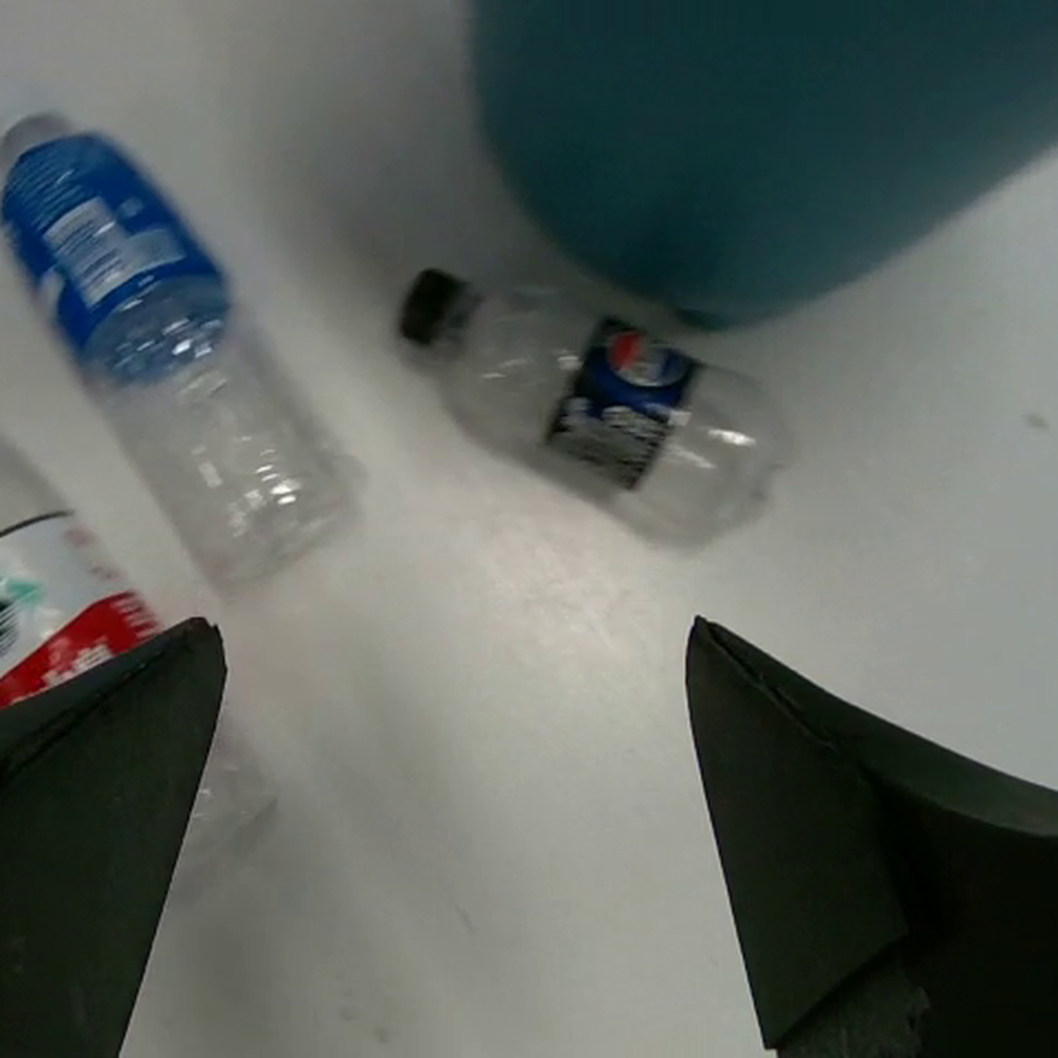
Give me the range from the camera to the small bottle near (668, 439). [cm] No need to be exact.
Roughly 31cm.
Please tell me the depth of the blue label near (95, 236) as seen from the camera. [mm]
The depth is 291mm.
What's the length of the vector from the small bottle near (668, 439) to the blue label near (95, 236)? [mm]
Approximately 210mm.
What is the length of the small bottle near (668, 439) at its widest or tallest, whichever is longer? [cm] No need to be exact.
Approximately 15cm.
